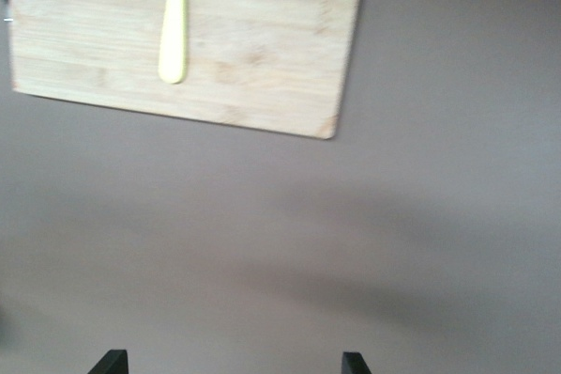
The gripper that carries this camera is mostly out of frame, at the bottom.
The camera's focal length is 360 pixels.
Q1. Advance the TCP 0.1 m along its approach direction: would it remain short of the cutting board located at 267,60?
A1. yes

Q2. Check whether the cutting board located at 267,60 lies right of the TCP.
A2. yes

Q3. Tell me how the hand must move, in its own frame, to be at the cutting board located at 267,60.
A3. 0.017 m right, 0.191 m up, 0.192 m forward

